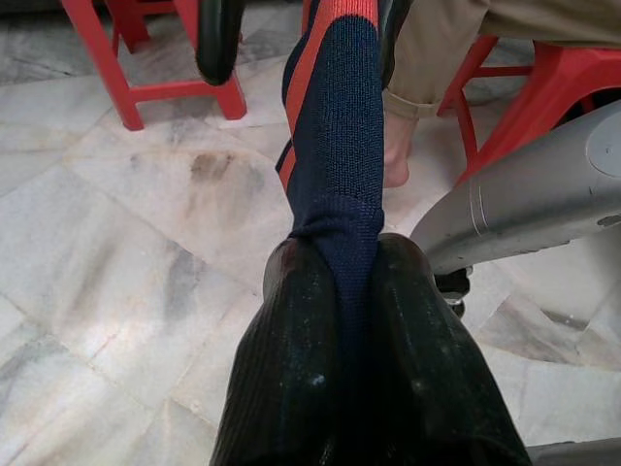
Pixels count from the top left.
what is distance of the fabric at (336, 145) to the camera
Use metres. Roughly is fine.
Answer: 0.09 meters.
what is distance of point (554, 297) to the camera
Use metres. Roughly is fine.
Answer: 0.89 meters.
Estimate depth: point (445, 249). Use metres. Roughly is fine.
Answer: 0.41 meters.
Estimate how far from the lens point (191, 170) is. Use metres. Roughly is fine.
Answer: 1.01 meters.
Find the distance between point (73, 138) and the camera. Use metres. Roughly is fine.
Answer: 1.06 meters.
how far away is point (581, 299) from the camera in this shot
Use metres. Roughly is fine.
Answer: 0.89 meters.
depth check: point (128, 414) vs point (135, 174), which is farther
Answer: Point (135, 174).
